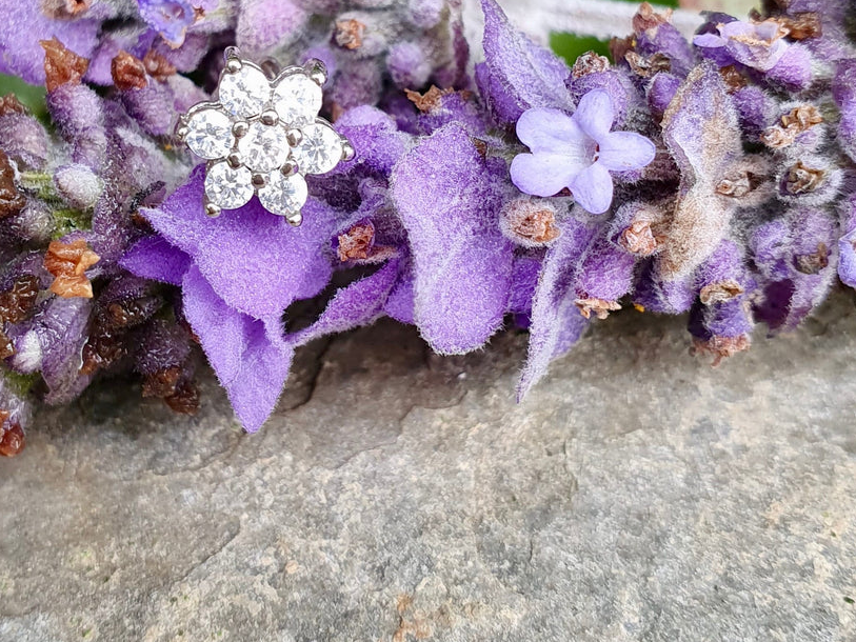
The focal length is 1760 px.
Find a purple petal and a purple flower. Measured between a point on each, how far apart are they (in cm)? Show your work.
Purple petal: at (453, 240), depth ≈ 10.3 cm
Purple flower: at (577, 153), depth ≈ 10.2 cm
Difference across the image ≈ 0.9 cm
Depth difference = 10.3 - 10.2 = 0.1 cm
Straight-line distance = sqrt(difference across the image^2 + depth difference^2) = sqrt(0.9^2 + 0.1^2) = 0.9 cm
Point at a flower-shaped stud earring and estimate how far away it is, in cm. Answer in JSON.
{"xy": [263, 137], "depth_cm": 10.4}
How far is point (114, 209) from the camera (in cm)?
10.8
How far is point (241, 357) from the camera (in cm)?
10.8
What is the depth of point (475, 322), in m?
0.105
